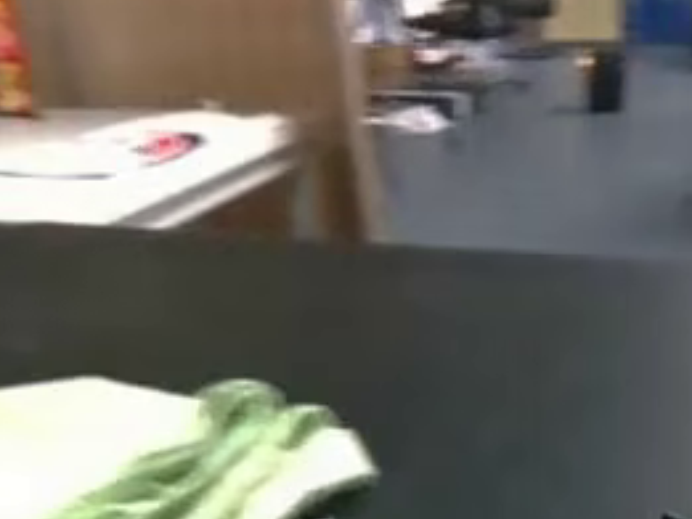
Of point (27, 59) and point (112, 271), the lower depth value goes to point (112, 271).
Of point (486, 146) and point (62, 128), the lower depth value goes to point (62, 128).
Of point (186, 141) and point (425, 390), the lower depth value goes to point (425, 390).
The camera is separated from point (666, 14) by 22 ft.
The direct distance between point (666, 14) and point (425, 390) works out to 23 ft.
